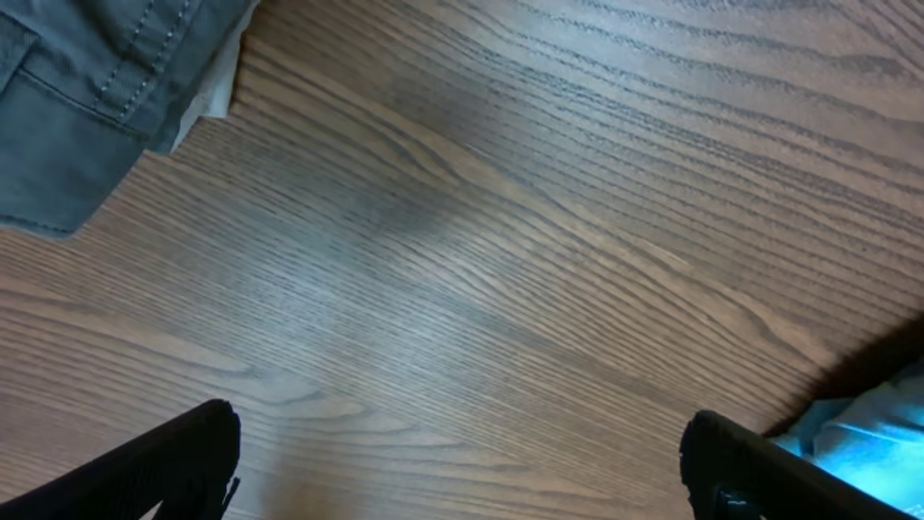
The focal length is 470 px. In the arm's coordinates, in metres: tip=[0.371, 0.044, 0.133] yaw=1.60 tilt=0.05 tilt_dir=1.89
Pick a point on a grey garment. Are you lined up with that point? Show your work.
Grey garment: pixel (104, 58)
Going straight down, the gripper lands at: (448, 206)
Offset right in the image: about -0.089 m
Offset up in the image: about 0.067 m
Image right, in the arm's axes = (cos(yaw), sin(yaw)) = (cos(1.60), sin(1.60)) = (-0.029, 1.000)
Image up, in the arm's axes = (-sin(yaw), cos(yaw)) = (-1.000, -0.029)
Move = offset right * image right + offset up * image up = -0.089 * (-0.029, 1.000) + 0.067 * (-1.000, -0.029) = (-0.064, -0.091) m
Target = tip + move = (0.371, 0.044) + (-0.064, -0.091) = (0.307, -0.047) m
Length of the move = sqrt((-0.064)^2 + (-0.091)^2) = 0.111 m
Lined up (within 0.02 m)? 0.111 >= 0.02, so no
